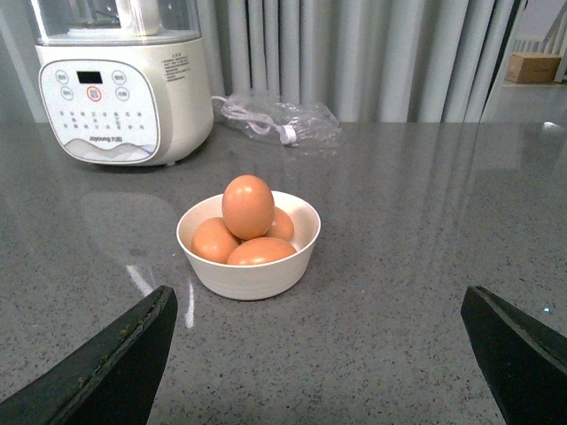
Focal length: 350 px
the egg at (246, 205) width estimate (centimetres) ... 4.1
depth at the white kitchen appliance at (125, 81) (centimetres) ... 42.0
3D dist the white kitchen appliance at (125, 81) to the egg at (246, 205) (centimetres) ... 27.0
